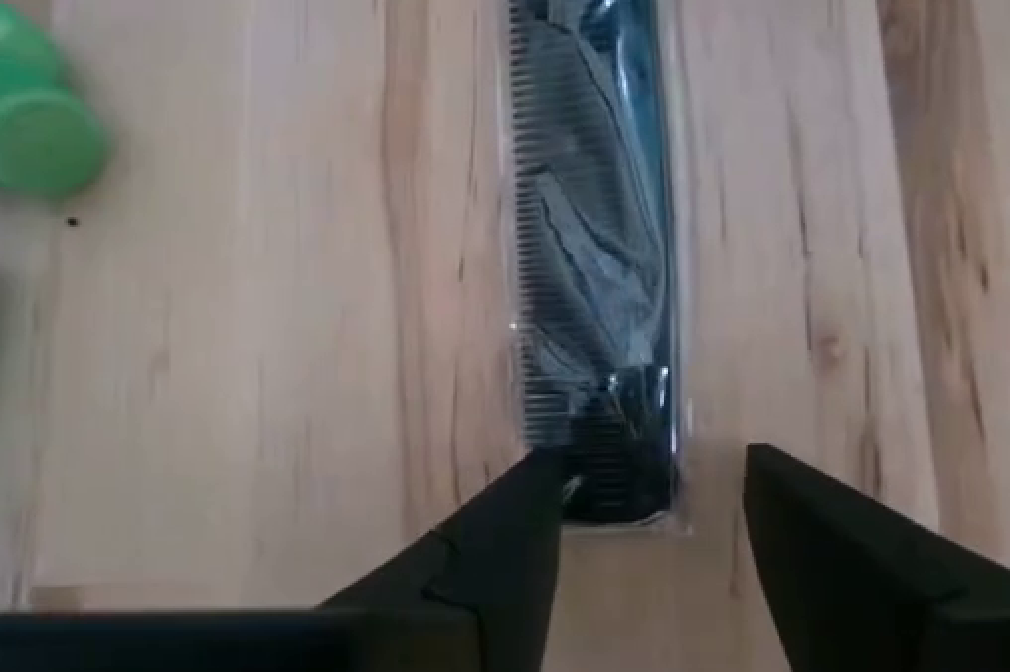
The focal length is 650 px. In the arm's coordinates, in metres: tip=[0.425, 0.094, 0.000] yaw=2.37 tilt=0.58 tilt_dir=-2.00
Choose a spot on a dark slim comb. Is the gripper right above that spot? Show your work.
Dark slim comb: pixel (585, 90)
Where the gripper would land: (665, 470)
Offset right in the image ~ -0.011 m
Offset up in the image ~ 0.063 m
Image right, in the arm's axes = (cos(yaw), sin(yaw)) = (cos(2.37), sin(2.37)) = (-0.717, 0.697)
Image up, in the arm's axes = (-sin(yaw), cos(yaw)) = (-0.697, -0.717)
Move = offset right * image right + offset up * image up = -0.011 * (-0.717, 0.697) + 0.063 * (-0.697, -0.717) = (-0.036, -0.053) m
Goal = tip + move = (0.425, 0.094) + (-0.036, -0.053) = (0.389, 0.041) m
Length of the move = sqrt((-0.036)**2 + (-0.053)**2) = 0.064 m
Lined up (within 0.02 m)? 0.064 >= 0.02, so no
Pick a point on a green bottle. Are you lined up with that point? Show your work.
Green bottle: pixel (28, 138)
Where the gripper would land: (665, 470)
Offset right in the image ~ -0.125 m
Offset up in the image ~ 0.064 m
Image right, in the arm's axes = (cos(yaw), sin(yaw)) = (cos(2.37), sin(2.37)) = (-0.717, 0.697)
Image up, in the arm's axes = (-sin(yaw), cos(yaw)) = (-0.697, -0.717)
Move = offset right * image right + offset up * image up = -0.125 * (-0.717, 0.697) + 0.064 * (-0.697, -0.717) = (0.045, -0.133) m
Goal = tip + move = (0.425, 0.094) + (0.045, -0.133) = (0.470, -0.039) m
Length of the move = sqrt(0.045**2 + (-0.133)**2) = 0.140 m
Lined up (within 0.02 m)? 0.140 >= 0.02, so no
